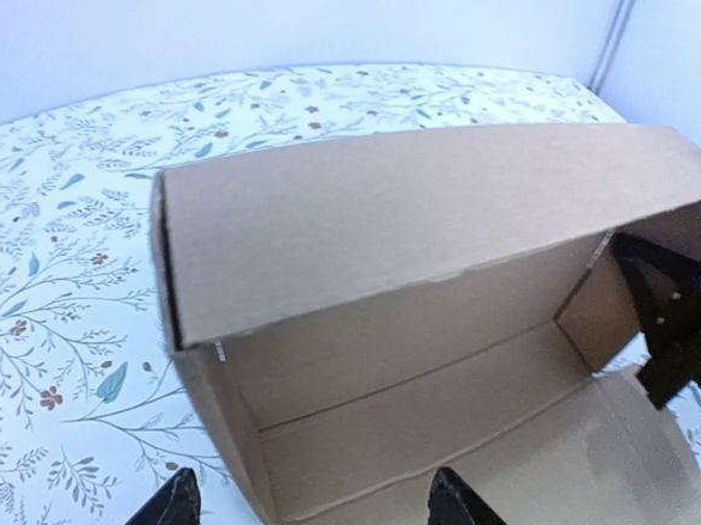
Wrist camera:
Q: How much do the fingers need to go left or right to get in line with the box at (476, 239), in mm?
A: 43 to the right
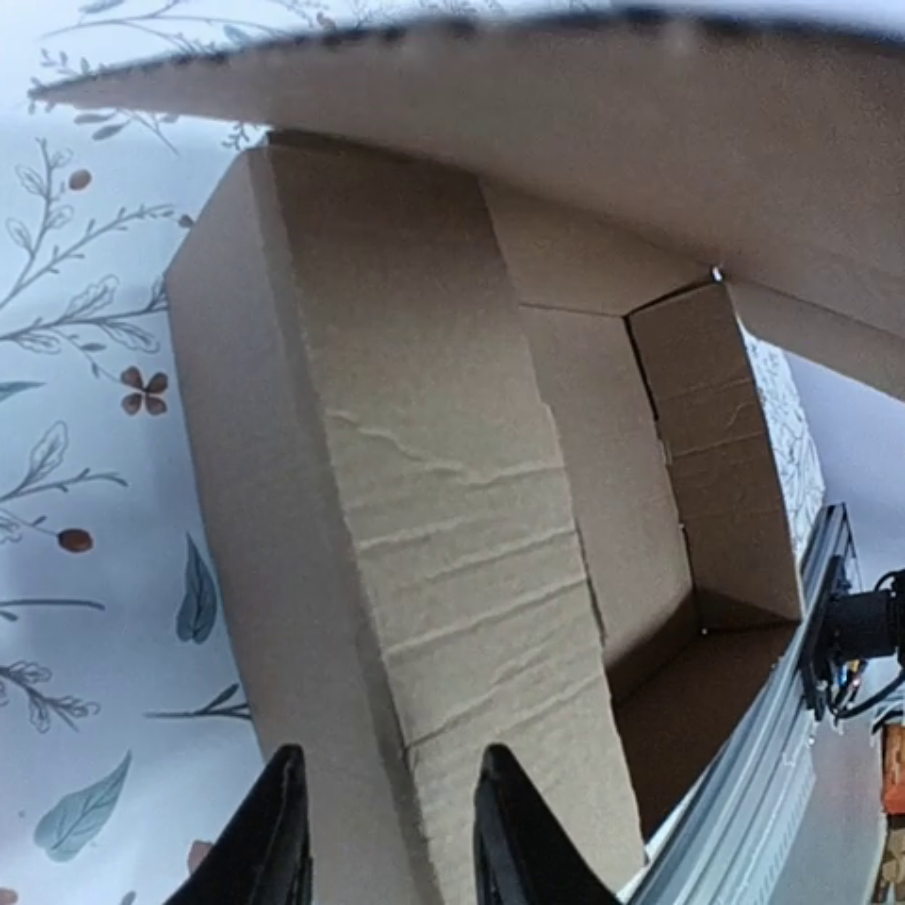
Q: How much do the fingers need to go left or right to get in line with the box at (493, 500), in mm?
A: 20 to the right
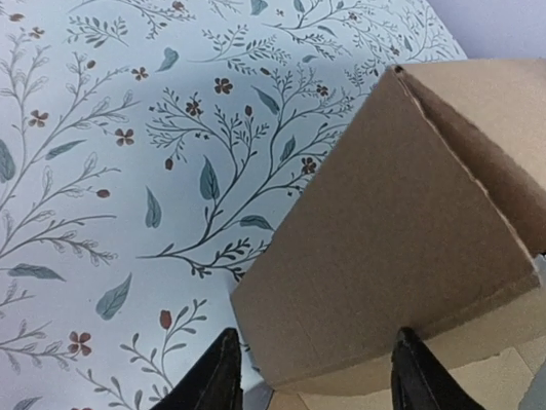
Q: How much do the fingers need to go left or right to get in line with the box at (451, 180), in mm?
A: 32 to the right
